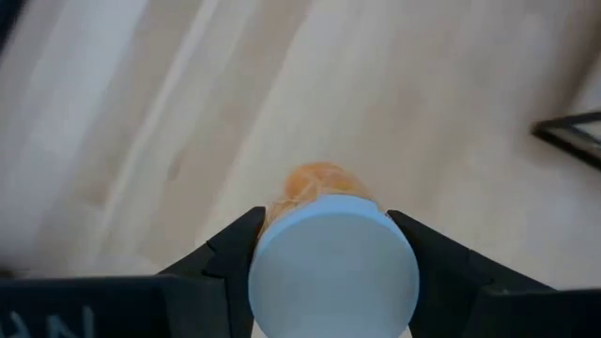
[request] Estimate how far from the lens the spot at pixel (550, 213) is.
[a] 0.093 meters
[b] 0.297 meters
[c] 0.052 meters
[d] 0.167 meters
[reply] b
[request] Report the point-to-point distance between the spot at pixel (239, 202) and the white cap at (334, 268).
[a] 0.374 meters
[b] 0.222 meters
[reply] b
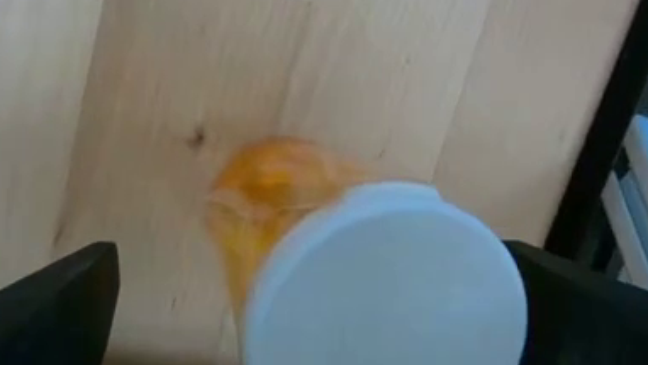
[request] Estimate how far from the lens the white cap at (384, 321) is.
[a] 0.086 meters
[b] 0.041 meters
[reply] a
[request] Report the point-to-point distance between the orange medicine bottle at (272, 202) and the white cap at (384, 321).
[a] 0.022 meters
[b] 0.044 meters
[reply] b
